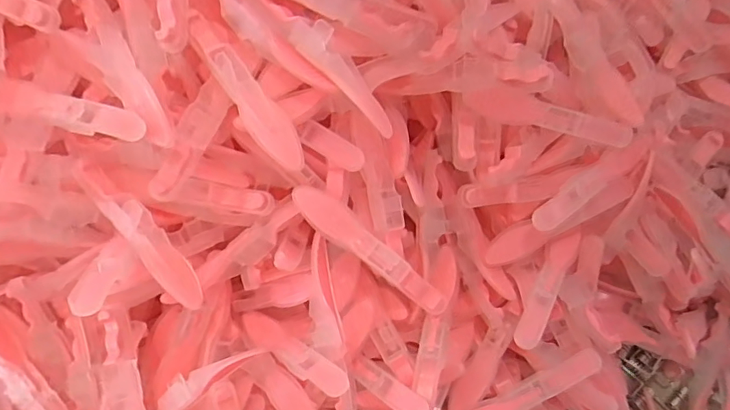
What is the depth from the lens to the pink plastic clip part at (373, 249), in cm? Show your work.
Edge pixels: (292, 190), (444, 304)
True span across the line of sight ≈ 8.0 cm
Span in the image = √((444 − 292)² + (304 − 190)²) = 190 px
Focal length ≈ 510 px
Distance from the camera = focal length × true span / span in the image = 510 × 8.0 / 190 = 21.5 cm
